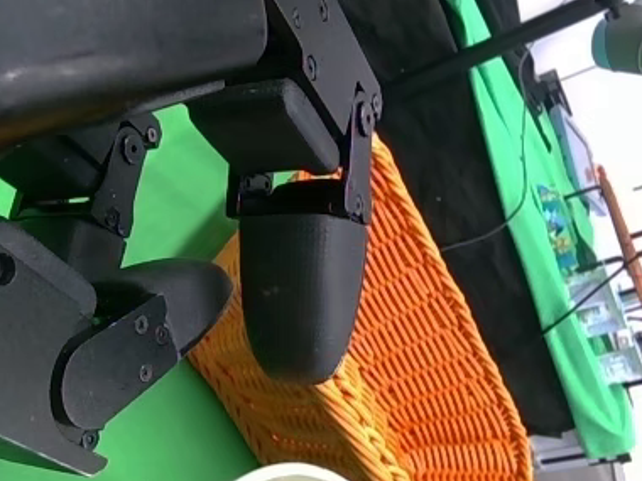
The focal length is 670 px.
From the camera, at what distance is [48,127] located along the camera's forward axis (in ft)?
0.209

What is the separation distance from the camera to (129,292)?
4.39 inches

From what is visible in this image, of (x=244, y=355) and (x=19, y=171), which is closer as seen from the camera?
(x=19, y=171)

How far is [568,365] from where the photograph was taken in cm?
95.0

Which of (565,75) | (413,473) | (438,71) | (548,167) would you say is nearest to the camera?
(413,473)

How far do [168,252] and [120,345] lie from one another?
235 mm

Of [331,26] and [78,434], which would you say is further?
[331,26]

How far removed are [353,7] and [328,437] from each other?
611 millimetres

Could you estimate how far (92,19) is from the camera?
0.063 metres

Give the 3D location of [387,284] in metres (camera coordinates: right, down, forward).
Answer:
(0.043, 0.029, 0.439)

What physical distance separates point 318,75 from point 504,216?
0.788 metres

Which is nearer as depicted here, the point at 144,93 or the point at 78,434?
the point at 144,93

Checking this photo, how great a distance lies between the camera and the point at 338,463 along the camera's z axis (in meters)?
0.298

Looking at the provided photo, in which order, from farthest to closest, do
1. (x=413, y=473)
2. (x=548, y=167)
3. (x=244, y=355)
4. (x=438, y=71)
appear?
(x=548, y=167)
(x=438, y=71)
(x=413, y=473)
(x=244, y=355)

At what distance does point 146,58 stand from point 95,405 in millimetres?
53

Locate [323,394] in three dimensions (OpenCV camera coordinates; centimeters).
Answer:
(0.1, 6.1, 26.2)

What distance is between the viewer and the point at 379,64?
0.808m

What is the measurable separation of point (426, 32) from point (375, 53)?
0.209ft

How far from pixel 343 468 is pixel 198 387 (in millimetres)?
80

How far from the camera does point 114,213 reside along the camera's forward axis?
133 millimetres

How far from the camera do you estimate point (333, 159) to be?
12.9 centimetres

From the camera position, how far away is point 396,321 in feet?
1.468

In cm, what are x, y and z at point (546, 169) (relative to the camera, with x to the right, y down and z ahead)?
(35.1, -11.1, 105.5)
